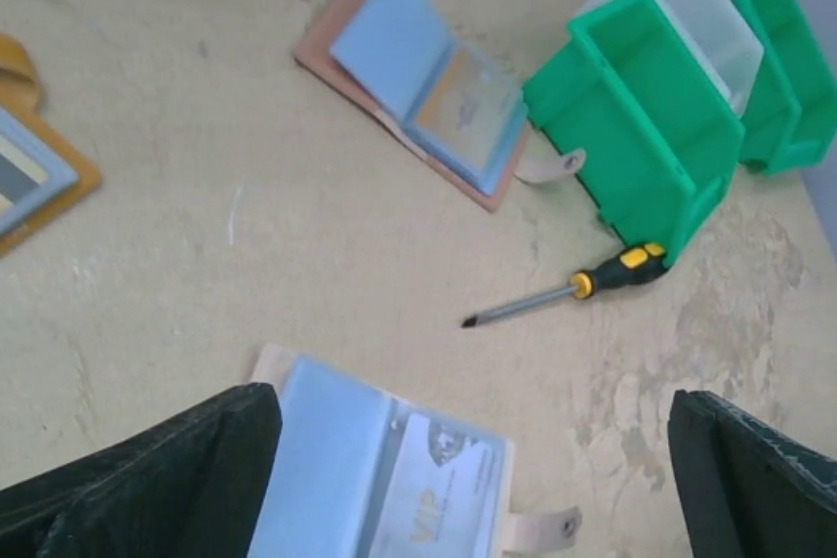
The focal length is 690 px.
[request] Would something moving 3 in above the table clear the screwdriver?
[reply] yep
